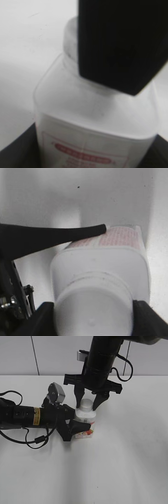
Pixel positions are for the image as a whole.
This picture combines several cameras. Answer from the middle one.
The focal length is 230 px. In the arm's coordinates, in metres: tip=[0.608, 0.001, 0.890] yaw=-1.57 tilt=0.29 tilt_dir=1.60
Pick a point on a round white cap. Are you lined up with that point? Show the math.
Round white cap: at (93, 323)
Spot straight below the gripper: (94, 318)
Gap right in the picture ~ 0.004 m
Gap up in the picture ~ 0.007 m, ignoring height (the point only appears below the landing spot because of the viewpoint)
Picture right, in the arm's axes = (cos(yaw), sin(yaw)) = (cos(-1.57), sin(-1.57)) = (0.001, -1.000)
Picture up, in the arm's axes = (-sin(yaw), cos(yaw)) = (1.000, 0.001)
Move = gap right * picture right + gap up * picture up = 0.004 * (0.001, -1.000) + 0.007 * (1.000, 0.001) = (0.007, -0.004) m
Target = tip + move = (0.608, 0.001) + (0.007, -0.004) = (0.615, -0.003) m
Distance to move = sqrt(0.007**2 + (-0.004)**2) = 0.008 m
Lined up (within 0.02 m)? 0.008 < 0.02, so yes
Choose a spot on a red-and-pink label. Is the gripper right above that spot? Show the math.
Red-and-pink label: at (118, 238)
Spot straight below the gripper: (94, 318)
Gap right in the picture ~ 0.005 m
Gap up in the picture ~ 0.033 m
Picture right, in the arm's axes = (cos(yaw), sin(yaw)) = (cos(-1.57), sin(-1.57)) = (0.001, -1.000)
Picture up, in the arm's axes = (-sin(yaw), cos(yaw)) = (1.000, 0.001)
Move = gap right * picture right + gap up * picture up = 0.005 * (0.001, -1.000) + 0.033 * (1.000, 0.001) = (0.033, -0.005) m
Target = tip + move = (0.608, 0.001) + (0.033, -0.005) = (0.641, -0.004) m
Distance to move = sqrt(0.033**2 + (-0.005)**2) = 0.033 m
Lined up (within 0.02 m)? 0.033 >= 0.02, so no
